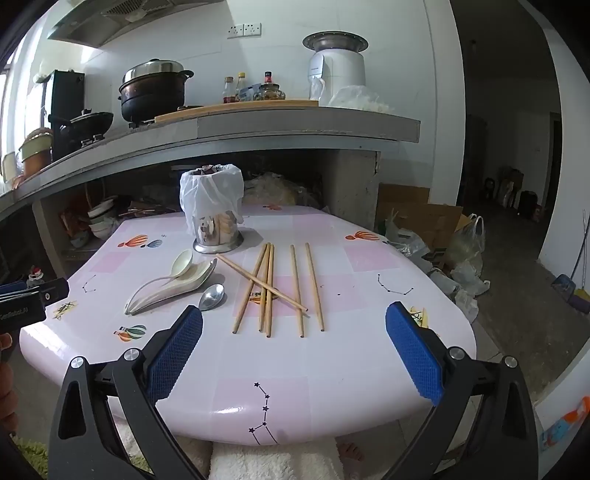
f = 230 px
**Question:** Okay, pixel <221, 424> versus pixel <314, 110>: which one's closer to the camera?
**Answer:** Pixel <221, 424>

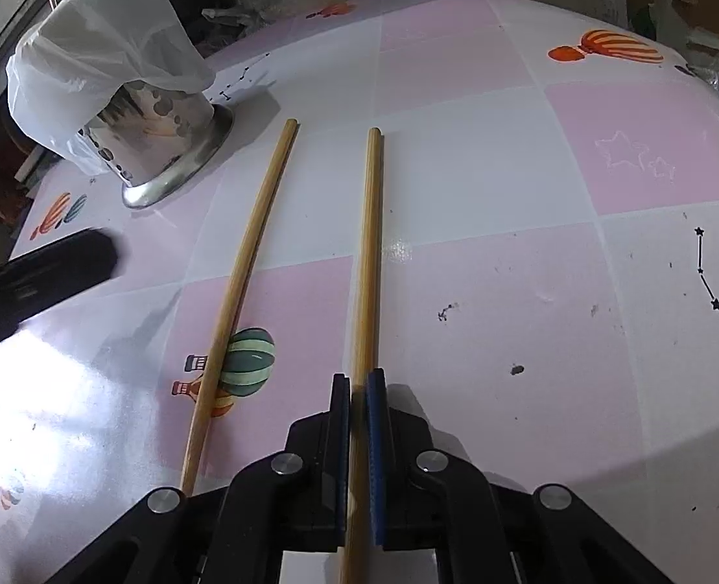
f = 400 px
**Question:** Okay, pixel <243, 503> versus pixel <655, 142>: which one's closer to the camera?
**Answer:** Pixel <243, 503>

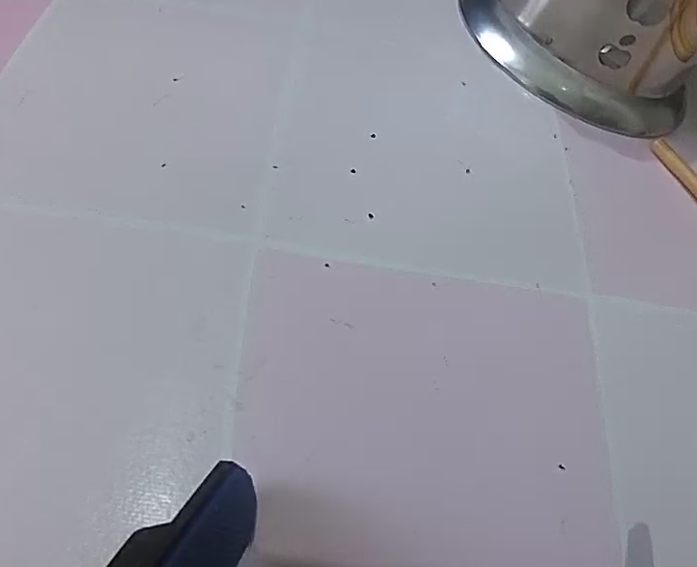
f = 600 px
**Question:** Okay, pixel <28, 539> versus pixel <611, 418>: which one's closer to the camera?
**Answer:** Pixel <28, 539>

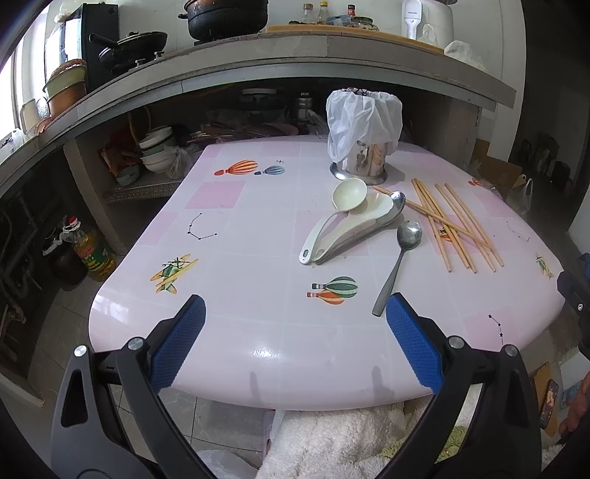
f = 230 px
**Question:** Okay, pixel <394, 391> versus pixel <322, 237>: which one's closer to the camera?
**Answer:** Pixel <394, 391>

